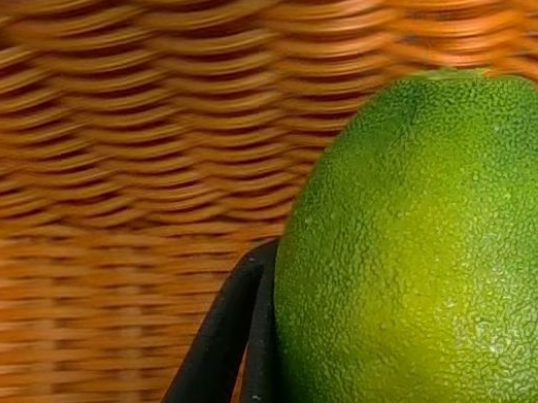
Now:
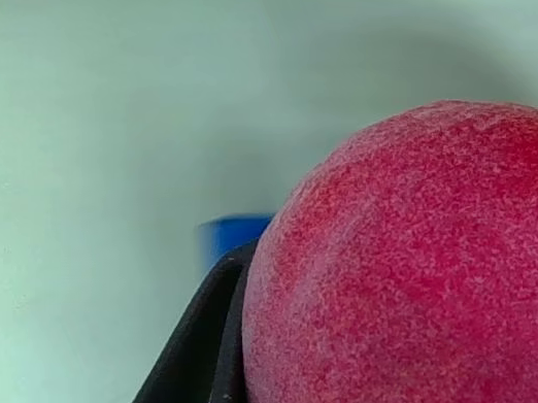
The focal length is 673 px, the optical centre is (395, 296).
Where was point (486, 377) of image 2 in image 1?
moved
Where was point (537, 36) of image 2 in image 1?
out of view
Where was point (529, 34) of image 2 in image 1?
out of view
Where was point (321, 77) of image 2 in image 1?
out of view
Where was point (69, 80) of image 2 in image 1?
out of view
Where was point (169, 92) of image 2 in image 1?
out of view
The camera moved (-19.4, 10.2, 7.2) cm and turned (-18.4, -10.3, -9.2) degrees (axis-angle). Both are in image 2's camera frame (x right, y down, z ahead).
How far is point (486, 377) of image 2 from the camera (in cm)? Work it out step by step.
In image 1: it moved, so can't triangulate
Depth ≈ 8.6 cm
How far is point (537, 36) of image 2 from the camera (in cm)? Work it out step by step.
In image 1: out of view, so can't triangulate
Depth ≈ 15.5 cm
